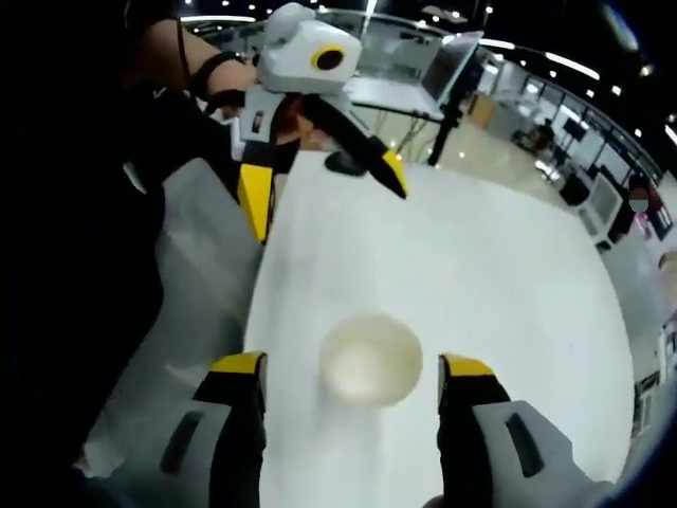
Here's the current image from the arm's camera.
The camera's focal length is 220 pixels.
Looking at this photo, what's the depth of the surface at 460,176? Use a full sentence. The scene depth at the surface at 460,176 is 53.9 centimetres.
What's the 3D distance the surface at 342,283 to the surface at 409,180? Use a full sentence. Taking depth into account, the surface at 342,283 and the surface at 409,180 are 31.0 centimetres apart.
Check whether the surface at 342,283 lies at a greater depth than the surface at 271,359. (yes/no) Yes.
